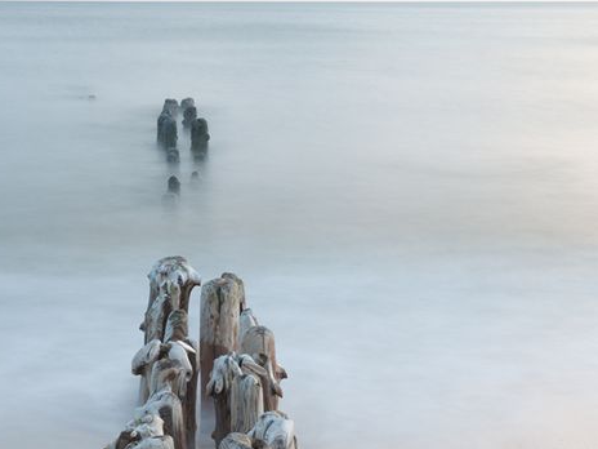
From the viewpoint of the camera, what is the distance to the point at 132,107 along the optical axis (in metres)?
15.7

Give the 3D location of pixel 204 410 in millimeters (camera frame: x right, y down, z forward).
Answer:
(-464, 915, 5977)

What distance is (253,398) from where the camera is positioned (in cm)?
465

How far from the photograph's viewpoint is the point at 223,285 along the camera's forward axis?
5715mm

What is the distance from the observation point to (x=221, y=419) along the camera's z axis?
4.86m

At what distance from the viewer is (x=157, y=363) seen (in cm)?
504

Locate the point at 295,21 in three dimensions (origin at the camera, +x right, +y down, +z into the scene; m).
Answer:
(-0.08, -5.32, 32.08)

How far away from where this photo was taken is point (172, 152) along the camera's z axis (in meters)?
12.8

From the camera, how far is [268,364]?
17.2 feet

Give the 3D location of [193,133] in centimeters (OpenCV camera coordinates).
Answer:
(-112, -97, 1312)

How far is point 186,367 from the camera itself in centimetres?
503

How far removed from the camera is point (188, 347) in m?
5.21
